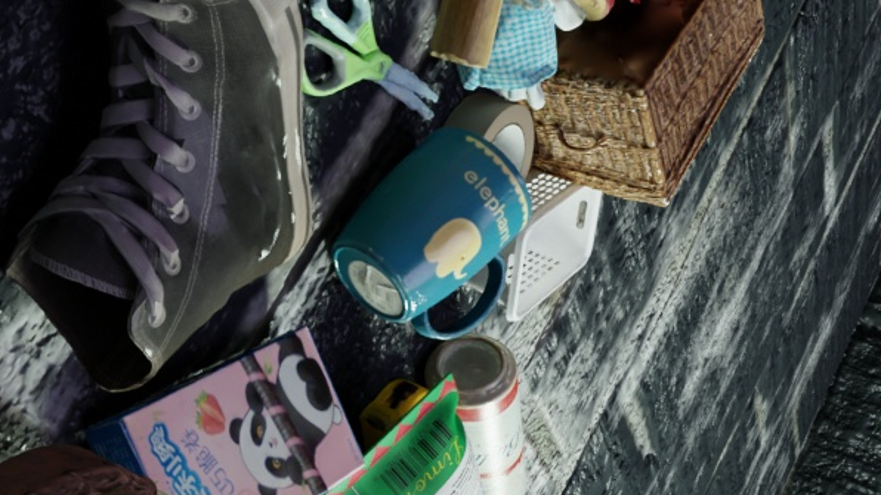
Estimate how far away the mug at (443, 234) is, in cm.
81.8
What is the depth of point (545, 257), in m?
0.978
